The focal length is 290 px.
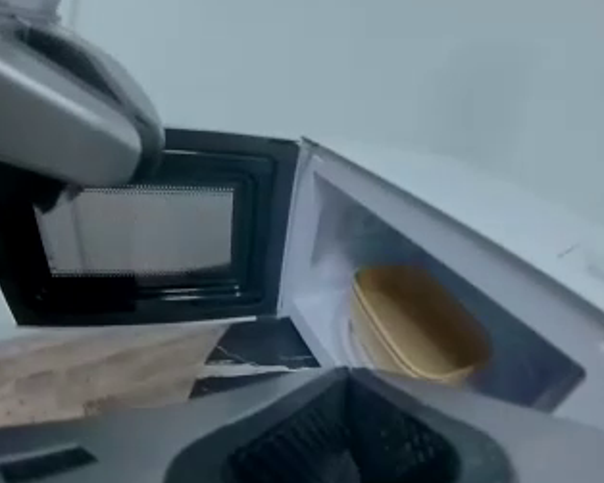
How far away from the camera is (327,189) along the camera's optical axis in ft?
1.037

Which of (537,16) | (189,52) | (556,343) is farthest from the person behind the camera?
(189,52)

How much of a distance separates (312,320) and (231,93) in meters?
1.012

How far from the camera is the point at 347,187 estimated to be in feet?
0.797

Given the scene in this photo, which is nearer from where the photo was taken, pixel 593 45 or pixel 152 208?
pixel 152 208

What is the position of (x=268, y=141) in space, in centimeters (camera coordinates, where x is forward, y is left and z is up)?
(27.8, 3.5, 9.8)

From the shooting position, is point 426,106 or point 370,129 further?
point 370,129

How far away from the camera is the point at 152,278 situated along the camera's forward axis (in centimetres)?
33.3

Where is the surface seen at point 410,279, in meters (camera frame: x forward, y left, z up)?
(0.353, -0.138, -0.051)

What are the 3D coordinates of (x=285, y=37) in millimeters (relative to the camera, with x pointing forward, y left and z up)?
(1033, 91, 829)

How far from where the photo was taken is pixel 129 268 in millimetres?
317

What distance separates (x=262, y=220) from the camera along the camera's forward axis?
0.328 m

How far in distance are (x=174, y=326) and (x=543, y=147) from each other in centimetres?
82.9

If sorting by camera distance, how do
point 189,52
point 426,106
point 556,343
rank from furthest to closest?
point 189,52, point 426,106, point 556,343

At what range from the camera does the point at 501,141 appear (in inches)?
24.08

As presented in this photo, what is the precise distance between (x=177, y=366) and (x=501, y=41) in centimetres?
96.1

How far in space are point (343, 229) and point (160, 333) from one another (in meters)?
0.271

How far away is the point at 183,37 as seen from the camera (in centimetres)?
87.4

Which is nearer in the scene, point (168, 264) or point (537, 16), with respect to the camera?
point (168, 264)

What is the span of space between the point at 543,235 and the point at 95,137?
0.804 feet

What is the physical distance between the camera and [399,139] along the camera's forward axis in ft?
2.798

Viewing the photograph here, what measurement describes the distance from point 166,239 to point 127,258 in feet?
0.166

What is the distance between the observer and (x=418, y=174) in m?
0.238
